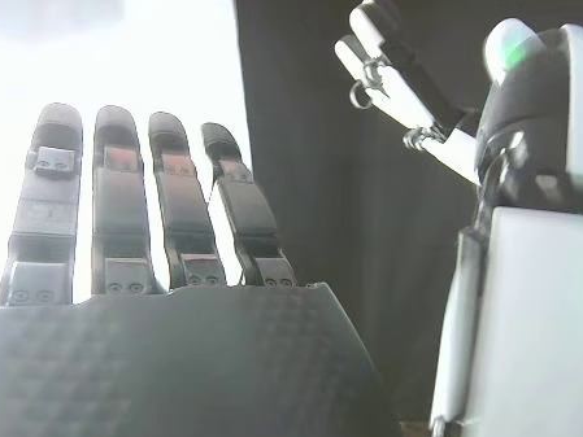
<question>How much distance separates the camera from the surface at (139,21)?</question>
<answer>Estimated at 20.1 inches.</answer>
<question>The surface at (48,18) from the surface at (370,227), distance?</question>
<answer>Around 25.5 inches.</answer>
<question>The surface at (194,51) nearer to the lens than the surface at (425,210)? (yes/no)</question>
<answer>Yes</answer>
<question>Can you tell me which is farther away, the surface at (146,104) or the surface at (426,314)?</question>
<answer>That's the surface at (426,314).</answer>
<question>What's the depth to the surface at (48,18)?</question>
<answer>Close to 16.8 inches.</answer>
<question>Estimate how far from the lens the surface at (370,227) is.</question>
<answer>The camera is 34.4 inches from the surface at (370,227).</answer>
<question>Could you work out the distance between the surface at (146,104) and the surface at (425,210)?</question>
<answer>roughly 22.4 inches</answer>
